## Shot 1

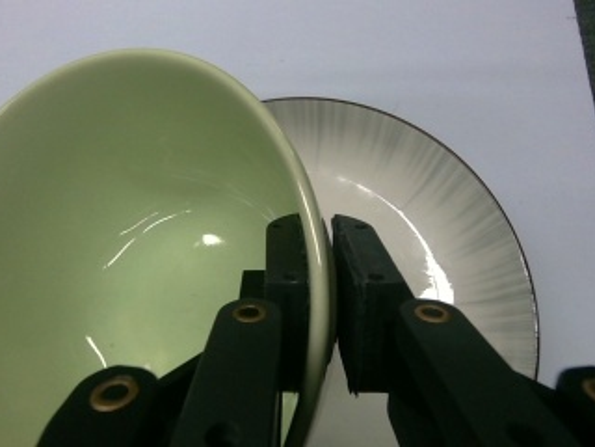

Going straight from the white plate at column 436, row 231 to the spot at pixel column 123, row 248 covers 4.8 in.
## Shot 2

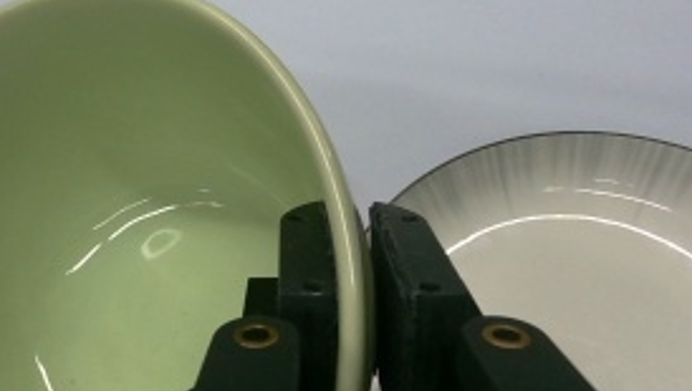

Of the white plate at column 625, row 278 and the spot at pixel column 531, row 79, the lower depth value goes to the white plate at column 625, row 278.
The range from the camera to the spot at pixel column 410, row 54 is 11.4 in.
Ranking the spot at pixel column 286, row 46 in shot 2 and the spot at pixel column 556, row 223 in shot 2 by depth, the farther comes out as the spot at pixel column 286, row 46 in shot 2.
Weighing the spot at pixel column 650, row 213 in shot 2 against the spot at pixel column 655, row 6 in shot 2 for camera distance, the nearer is the spot at pixel column 650, row 213 in shot 2.
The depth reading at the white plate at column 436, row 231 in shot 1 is 6.7 in.
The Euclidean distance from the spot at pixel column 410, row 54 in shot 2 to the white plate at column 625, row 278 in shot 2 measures 5.8 in.
